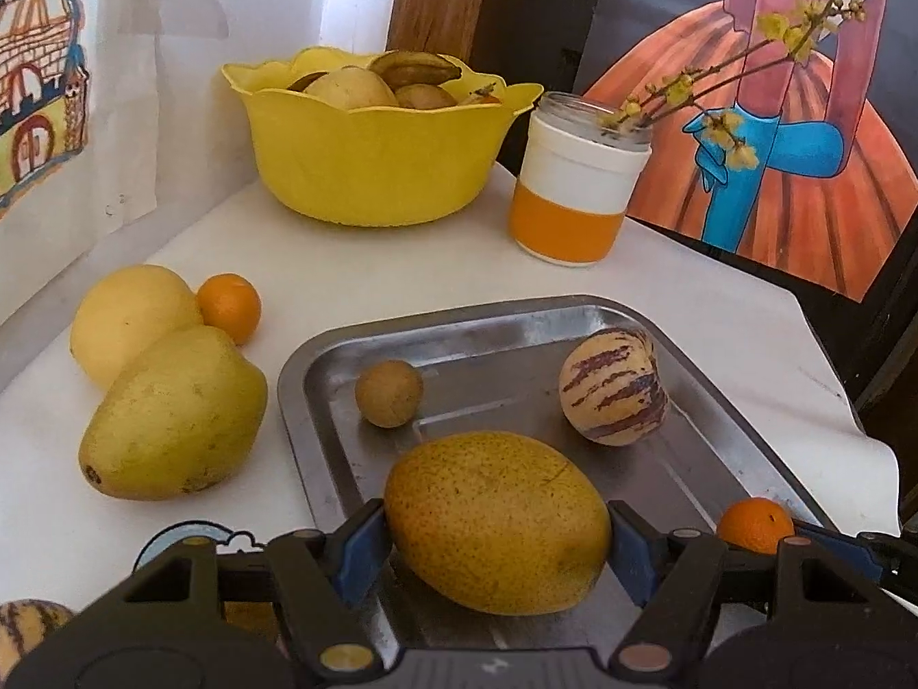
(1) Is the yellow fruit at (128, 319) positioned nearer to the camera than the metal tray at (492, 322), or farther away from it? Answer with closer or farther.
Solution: Closer
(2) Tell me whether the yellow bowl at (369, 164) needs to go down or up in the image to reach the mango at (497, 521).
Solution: Down
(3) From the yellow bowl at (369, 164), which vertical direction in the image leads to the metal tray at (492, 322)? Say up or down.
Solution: Down
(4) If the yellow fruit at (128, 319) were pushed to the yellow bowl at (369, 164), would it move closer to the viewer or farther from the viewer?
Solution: Farther
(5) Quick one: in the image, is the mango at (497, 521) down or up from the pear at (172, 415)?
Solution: Down
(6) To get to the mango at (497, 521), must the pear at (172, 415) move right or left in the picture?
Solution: Right
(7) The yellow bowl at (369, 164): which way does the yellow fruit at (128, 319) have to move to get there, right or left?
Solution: Right
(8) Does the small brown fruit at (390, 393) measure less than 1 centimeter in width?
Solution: No
